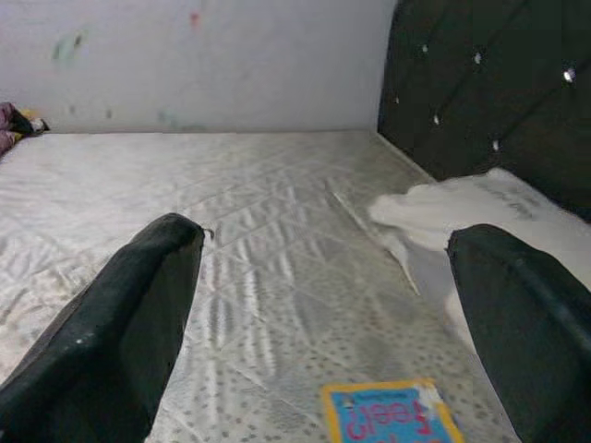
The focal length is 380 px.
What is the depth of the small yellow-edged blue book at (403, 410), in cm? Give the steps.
Physical span ≈ 16.3 cm
Edges: (323, 410), (449, 410)
Apparent span = 449 - 323 = 126 px
Distance from the camera = focal length × physical span / apparent span = 380 × 16.3 / 126 = 49.2 cm
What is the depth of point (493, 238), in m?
0.088
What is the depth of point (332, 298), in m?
0.651
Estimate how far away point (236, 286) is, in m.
0.663
